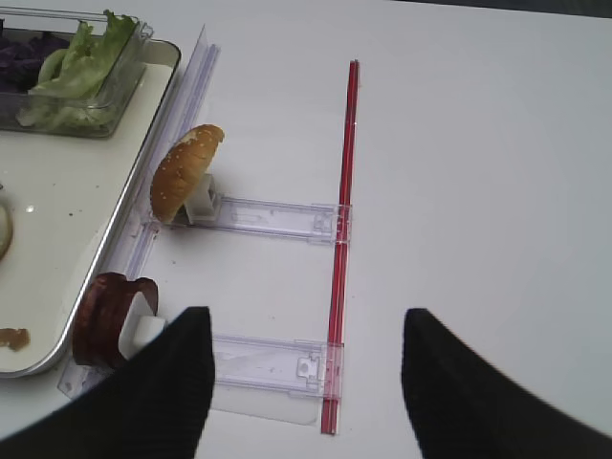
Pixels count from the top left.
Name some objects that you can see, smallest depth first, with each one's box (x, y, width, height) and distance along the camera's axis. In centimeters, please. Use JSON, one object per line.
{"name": "brown food piece", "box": [73, 273, 86, 95], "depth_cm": 29.4}
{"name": "red strip", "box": [321, 60, 39, 374], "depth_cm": 31.5}
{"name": "brown food piece", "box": [0, 328, 30, 23], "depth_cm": 33.5}
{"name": "brown food piece", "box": [150, 124, 75, 100], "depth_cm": 34.0}
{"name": "metal tray", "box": [0, 40, 181, 338], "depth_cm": 41.0}
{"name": "clear plastic container", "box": [0, 8, 153, 130], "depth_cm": 43.3}
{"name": "green lettuce", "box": [17, 11, 118, 119], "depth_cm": 44.2}

